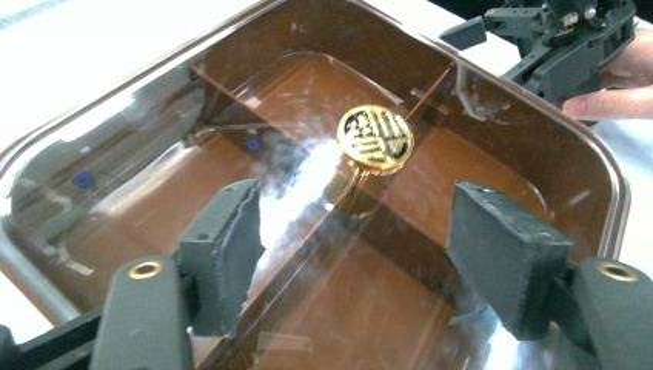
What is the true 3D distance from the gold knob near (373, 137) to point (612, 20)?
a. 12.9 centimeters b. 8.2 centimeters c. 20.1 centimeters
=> c
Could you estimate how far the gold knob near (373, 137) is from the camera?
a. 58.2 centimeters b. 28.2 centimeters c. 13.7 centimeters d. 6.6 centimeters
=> c
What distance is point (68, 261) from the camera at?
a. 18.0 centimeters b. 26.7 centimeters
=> a
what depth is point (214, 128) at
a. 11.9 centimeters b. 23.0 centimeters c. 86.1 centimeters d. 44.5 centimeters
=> b
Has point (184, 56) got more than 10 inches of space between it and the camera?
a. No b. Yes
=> a
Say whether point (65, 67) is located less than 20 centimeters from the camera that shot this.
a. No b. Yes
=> a
